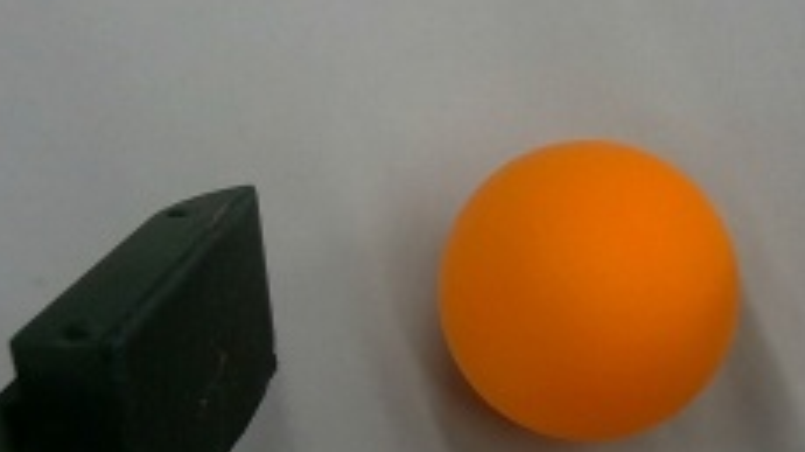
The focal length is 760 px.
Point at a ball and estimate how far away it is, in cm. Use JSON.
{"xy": [589, 289], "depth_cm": 9.1}
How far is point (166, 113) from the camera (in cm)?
13.1
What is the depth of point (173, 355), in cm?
7.3
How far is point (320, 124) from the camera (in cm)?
13.1
